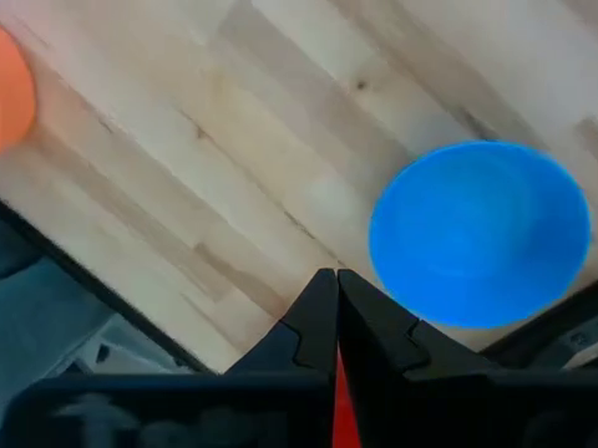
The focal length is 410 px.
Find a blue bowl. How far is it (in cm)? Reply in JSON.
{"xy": [480, 229], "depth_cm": 26.9}
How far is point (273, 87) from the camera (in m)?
0.267
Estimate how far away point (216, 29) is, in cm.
26.0
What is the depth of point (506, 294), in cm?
25.8
